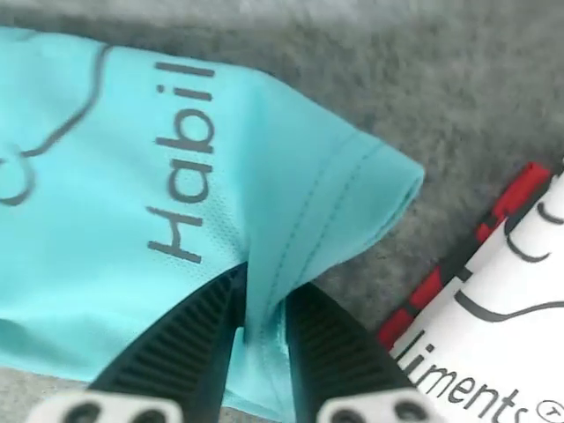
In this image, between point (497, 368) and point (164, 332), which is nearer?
point (164, 332)

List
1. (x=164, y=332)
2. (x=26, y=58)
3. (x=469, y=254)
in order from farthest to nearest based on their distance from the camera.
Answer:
(x=469, y=254), (x=26, y=58), (x=164, y=332)

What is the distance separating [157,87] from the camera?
4.82 inches

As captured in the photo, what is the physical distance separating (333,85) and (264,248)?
5.9 cm

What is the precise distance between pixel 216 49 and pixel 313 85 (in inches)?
1.33

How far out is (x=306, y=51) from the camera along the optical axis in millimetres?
130

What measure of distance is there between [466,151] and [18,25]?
0.513 ft

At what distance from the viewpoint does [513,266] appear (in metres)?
0.131

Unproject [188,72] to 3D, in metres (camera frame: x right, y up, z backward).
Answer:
(-0.031, 0.042, -0.121)

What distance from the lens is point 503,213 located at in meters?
0.144

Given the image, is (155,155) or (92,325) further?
(92,325)

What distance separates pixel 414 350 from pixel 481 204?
60mm

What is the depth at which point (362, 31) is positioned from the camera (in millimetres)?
127

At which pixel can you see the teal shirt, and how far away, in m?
(133, 194), 0.133 m

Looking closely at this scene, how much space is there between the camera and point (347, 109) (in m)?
0.137

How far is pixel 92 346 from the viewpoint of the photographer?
153 millimetres

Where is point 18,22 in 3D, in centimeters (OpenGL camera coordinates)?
(-8.8, 6.1, -12.7)

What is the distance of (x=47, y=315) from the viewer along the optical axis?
149 mm
